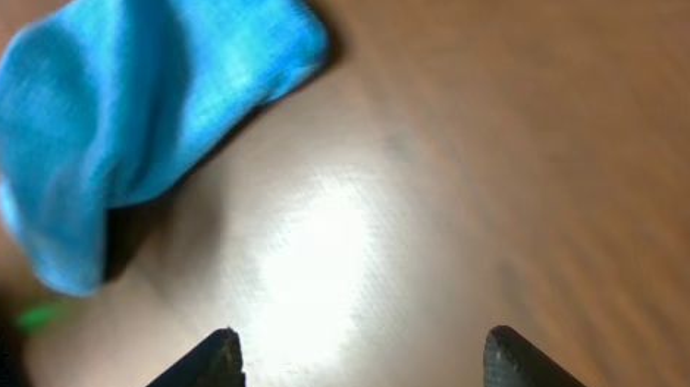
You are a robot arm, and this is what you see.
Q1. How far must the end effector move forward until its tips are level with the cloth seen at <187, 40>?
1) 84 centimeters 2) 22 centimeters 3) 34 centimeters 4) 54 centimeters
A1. 2

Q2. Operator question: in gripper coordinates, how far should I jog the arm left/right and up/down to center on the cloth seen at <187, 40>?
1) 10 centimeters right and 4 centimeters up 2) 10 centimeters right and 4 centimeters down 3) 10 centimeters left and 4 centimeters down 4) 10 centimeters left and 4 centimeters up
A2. 4

